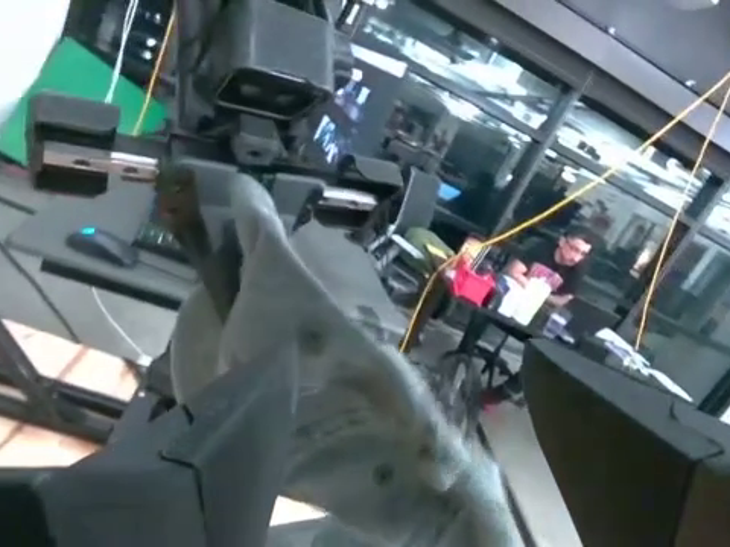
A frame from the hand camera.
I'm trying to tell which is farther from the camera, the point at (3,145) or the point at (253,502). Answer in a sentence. The point at (3,145) is further.
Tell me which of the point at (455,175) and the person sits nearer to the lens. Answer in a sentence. The person sits closer.
